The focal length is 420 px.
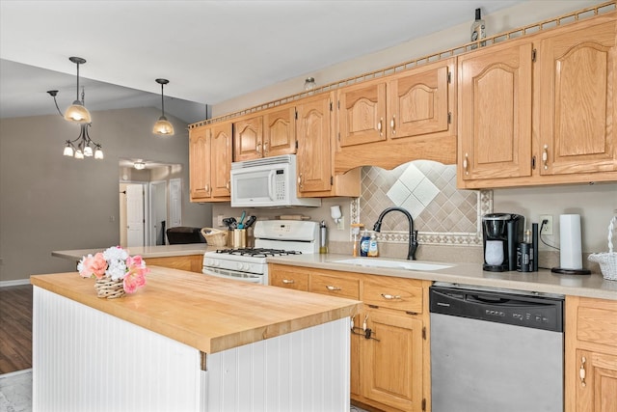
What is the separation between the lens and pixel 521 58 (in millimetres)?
2182

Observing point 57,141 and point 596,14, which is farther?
point 57,141

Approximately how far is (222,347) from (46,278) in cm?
151

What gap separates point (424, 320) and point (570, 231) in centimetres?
85

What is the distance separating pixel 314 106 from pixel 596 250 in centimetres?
205

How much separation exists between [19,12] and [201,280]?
2.05 meters

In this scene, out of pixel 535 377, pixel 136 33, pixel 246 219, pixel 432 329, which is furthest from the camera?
pixel 246 219

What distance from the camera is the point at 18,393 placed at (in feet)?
9.11

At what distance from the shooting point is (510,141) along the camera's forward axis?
2.23 meters

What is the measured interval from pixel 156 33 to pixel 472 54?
2.06 metres

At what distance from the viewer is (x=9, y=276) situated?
701cm

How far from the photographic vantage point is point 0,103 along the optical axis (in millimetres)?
5973

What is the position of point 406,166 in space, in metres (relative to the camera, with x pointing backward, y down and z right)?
(-3.02, -0.28, 0.70)

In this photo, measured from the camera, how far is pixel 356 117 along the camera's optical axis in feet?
9.73

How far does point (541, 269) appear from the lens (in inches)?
91.4

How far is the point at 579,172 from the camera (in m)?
2.00

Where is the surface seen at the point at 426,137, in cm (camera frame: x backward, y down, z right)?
(-257, -41, 72)

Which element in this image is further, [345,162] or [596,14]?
[345,162]

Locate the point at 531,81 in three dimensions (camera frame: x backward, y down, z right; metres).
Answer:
(-2.15, -0.63, 1.13)

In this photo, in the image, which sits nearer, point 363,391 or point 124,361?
point 124,361

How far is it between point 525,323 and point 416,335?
57 centimetres

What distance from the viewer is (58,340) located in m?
2.02

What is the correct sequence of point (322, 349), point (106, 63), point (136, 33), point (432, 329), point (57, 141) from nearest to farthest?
point (322, 349)
point (432, 329)
point (136, 33)
point (106, 63)
point (57, 141)
